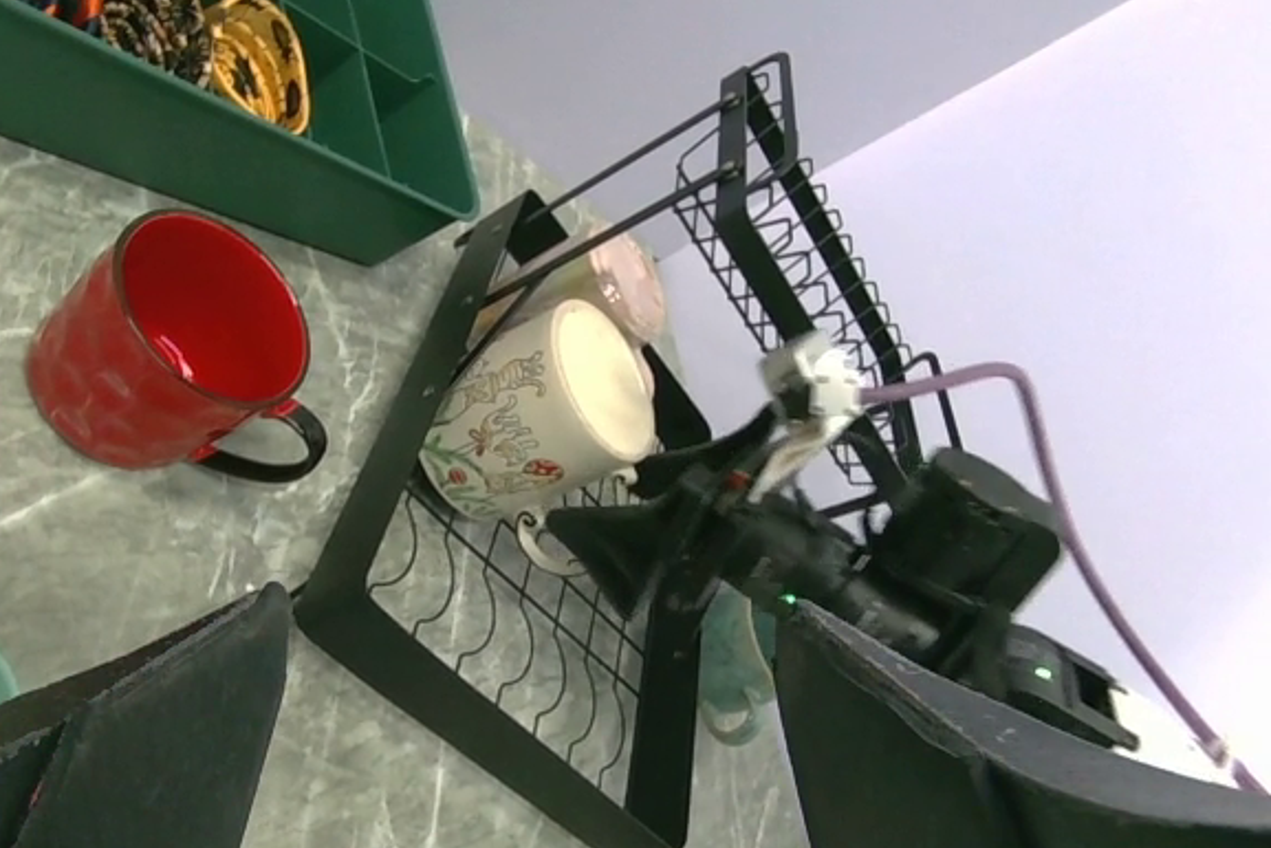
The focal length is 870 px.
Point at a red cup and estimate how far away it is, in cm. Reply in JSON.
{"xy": [122, 353], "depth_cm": 32.4}
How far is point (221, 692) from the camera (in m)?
0.120
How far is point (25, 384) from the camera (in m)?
0.365
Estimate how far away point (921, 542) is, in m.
0.405
